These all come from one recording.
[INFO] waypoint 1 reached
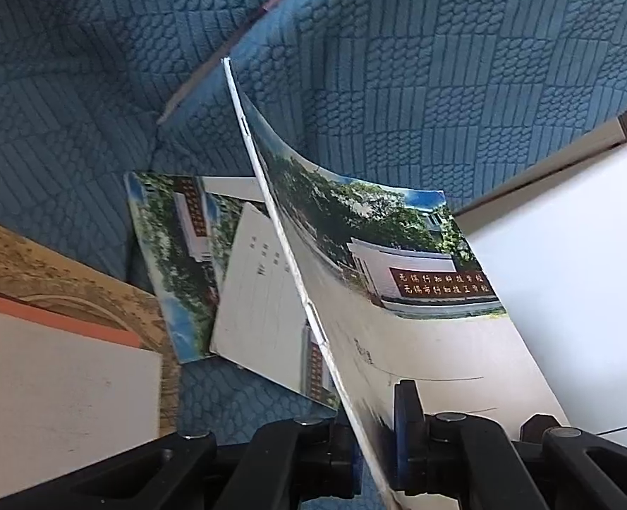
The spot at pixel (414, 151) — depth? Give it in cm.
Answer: about 56.4 cm
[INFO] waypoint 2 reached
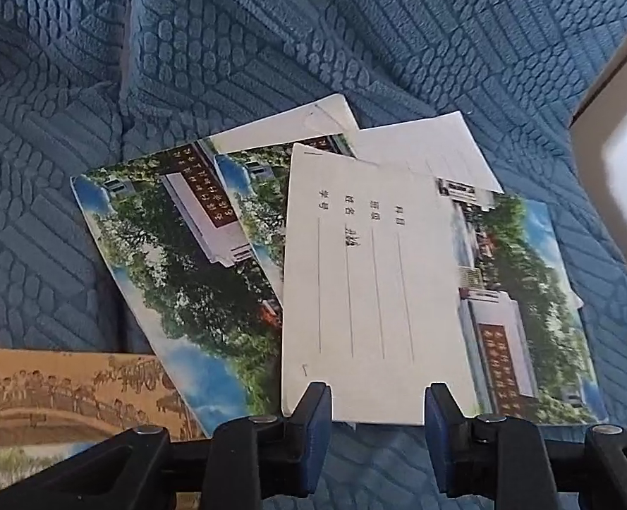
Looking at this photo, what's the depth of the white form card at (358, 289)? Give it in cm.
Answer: about 28.2 cm
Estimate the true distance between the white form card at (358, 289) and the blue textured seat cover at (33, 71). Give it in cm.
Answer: about 26.1 cm
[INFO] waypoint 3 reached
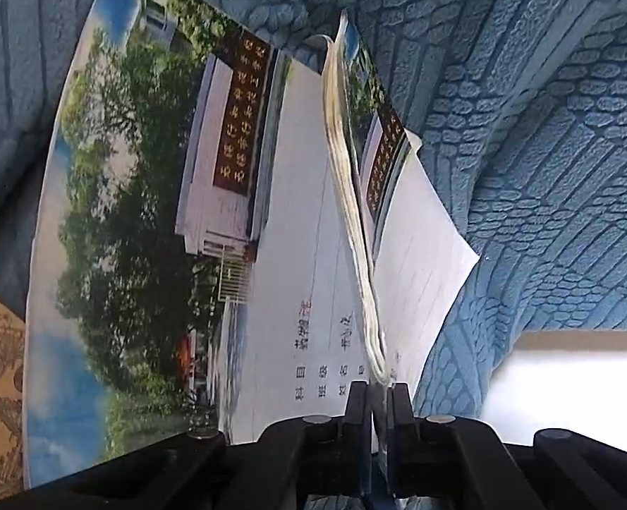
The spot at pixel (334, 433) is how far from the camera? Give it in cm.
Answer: about 10.2 cm
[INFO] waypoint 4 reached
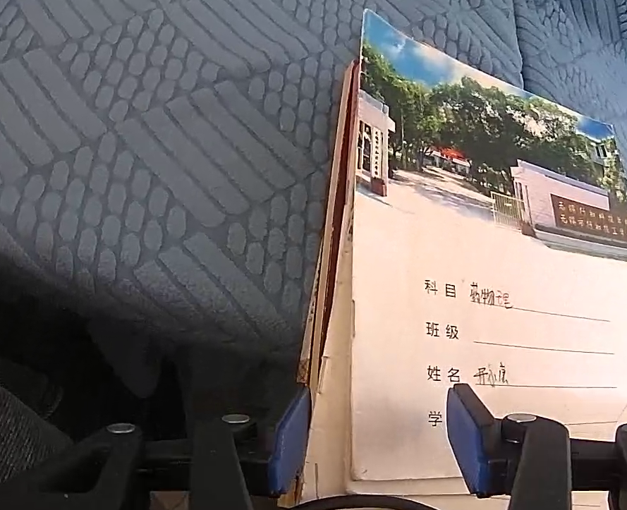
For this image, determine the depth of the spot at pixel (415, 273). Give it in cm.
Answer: about 19.6 cm
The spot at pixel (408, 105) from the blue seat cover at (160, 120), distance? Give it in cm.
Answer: about 11.1 cm
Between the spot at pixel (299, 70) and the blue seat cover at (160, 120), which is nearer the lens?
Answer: the blue seat cover at (160, 120)
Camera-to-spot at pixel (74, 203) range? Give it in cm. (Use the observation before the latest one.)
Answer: about 13.9 cm
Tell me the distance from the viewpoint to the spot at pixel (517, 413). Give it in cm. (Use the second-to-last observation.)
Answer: about 47.7 cm
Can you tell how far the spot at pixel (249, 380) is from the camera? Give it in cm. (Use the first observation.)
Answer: about 46.7 cm
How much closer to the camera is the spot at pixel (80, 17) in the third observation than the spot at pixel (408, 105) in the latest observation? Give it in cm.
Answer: 8.9 cm
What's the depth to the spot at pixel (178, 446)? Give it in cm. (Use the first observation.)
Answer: about 8.9 cm
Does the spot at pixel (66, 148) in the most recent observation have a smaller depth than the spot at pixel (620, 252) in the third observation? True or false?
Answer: true
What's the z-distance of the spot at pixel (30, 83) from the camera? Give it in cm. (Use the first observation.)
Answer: about 40.6 cm
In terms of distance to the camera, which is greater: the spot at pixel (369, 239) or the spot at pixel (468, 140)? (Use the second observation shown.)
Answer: the spot at pixel (468, 140)
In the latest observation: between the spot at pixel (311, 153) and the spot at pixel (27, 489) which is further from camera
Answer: the spot at pixel (311, 153)
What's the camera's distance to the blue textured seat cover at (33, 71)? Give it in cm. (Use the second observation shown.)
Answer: about 30.8 cm
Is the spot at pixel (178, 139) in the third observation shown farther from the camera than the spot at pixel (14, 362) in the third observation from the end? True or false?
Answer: false
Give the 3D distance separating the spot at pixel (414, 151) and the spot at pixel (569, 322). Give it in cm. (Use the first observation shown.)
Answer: about 29.3 cm
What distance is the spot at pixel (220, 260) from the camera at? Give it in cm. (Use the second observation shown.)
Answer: about 27.5 cm
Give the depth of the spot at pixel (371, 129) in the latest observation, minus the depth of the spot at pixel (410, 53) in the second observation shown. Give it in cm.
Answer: -12.4 cm
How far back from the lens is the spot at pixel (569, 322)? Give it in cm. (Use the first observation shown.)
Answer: about 60.4 cm
